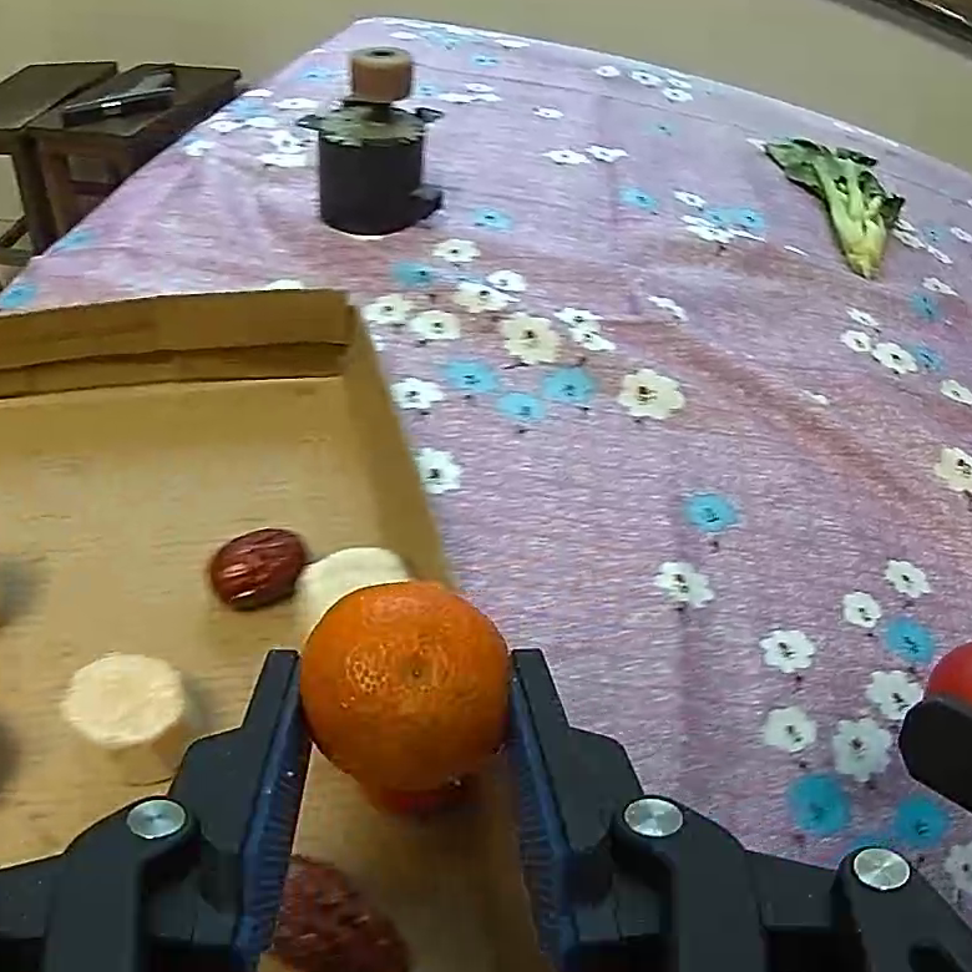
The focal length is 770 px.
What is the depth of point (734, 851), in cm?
7.0
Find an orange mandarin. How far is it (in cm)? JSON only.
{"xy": [406, 681], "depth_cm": 10.3}
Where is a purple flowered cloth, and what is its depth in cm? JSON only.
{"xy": [814, 455], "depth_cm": 29.6}
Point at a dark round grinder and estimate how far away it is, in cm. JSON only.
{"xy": [371, 162], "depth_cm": 36.3}
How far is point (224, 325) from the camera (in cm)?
28.3
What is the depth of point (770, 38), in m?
1.05
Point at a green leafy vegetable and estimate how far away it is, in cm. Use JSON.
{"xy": [845, 207], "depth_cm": 43.4}
